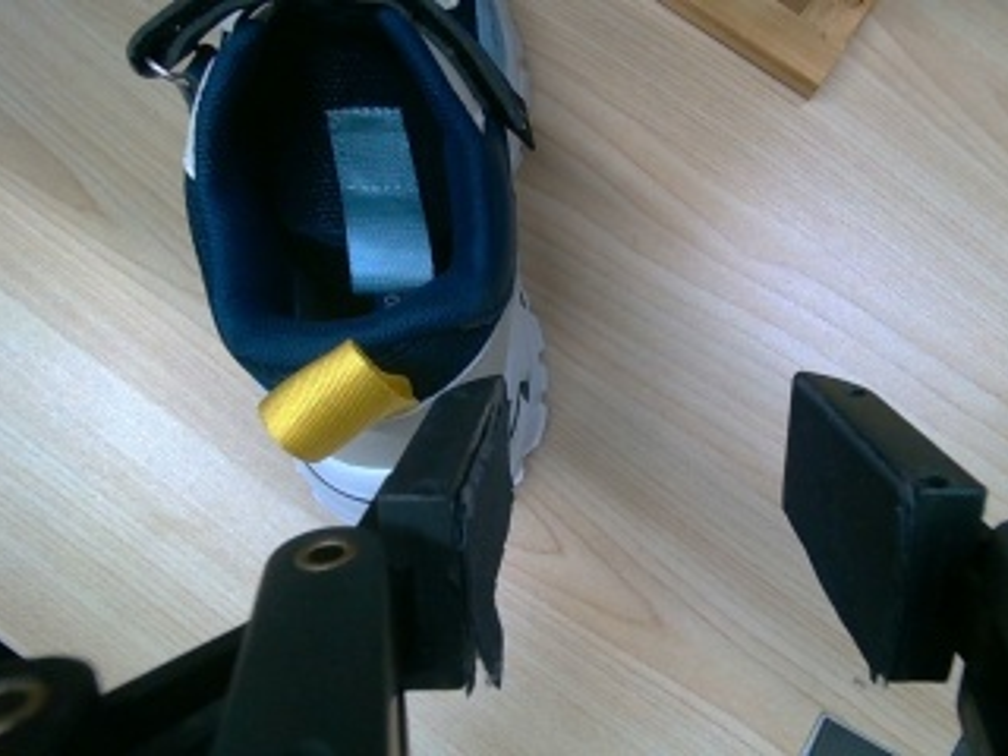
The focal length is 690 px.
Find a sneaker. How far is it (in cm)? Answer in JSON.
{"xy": [351, 159], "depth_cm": 18.0}
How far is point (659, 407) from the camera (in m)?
0.23
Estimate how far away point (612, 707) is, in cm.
21.7
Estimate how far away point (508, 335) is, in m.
0.19
